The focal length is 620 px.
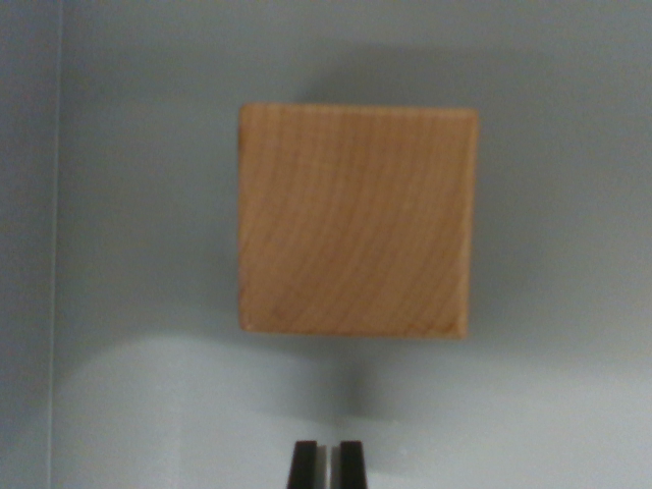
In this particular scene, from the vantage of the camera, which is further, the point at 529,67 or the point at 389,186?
the point at 529,67

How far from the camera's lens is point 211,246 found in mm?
161

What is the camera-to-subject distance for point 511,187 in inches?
6.18

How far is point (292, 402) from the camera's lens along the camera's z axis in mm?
164

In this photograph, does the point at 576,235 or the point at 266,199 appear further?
the point at 576,235

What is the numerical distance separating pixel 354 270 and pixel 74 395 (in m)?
0.092

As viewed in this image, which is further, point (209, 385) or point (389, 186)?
point (209, 385)

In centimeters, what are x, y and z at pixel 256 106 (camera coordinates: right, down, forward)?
(-1.4, -2.8, 11.8)

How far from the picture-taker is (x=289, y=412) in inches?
6.46

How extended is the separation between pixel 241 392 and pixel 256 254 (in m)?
0.058

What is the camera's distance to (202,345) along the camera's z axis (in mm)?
164

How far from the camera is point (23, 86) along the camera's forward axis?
0.517ft

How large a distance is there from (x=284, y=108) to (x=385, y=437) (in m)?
0.092

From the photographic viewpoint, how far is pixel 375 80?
6.13 inches

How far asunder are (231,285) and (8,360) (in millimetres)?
61

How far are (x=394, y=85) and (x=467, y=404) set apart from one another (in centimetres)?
8.4

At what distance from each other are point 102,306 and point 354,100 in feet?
0.276

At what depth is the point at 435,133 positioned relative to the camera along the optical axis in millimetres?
117

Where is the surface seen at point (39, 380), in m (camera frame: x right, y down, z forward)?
(-0.077, 0.034, 0.166)

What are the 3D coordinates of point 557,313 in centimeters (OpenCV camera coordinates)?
(5.8, 1.6, 15.9)

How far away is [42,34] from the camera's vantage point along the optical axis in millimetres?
157
